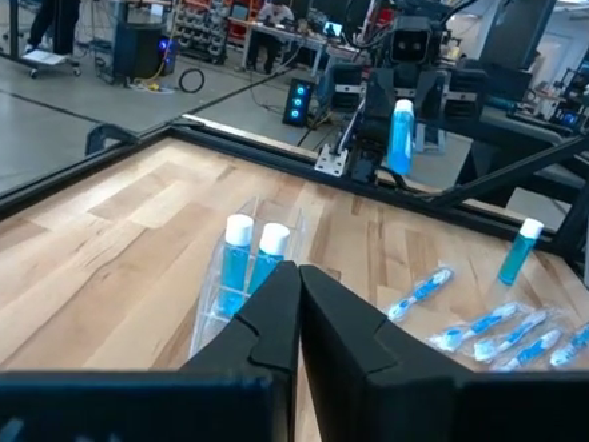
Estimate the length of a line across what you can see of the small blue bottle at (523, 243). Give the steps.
Real span ≈ 8.6 cm
Edge pixels: (503, 282), (536, 220)
Span in pixels = sqrt((536 - 503)^2 + (282 - 220)^2) = 70 px
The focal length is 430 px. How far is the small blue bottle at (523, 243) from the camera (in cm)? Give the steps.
Depth = focal length * real span / span in pixels = 430 * 8.6 / 70 = 52.8 cm
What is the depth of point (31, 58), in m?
3.417
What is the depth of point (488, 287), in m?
0.527
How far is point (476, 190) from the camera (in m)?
0.678
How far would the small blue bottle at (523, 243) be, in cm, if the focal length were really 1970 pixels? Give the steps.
Depth = focal length * real span / span in pixels = 1970 * 8.6 / 70 = 242.0 cm
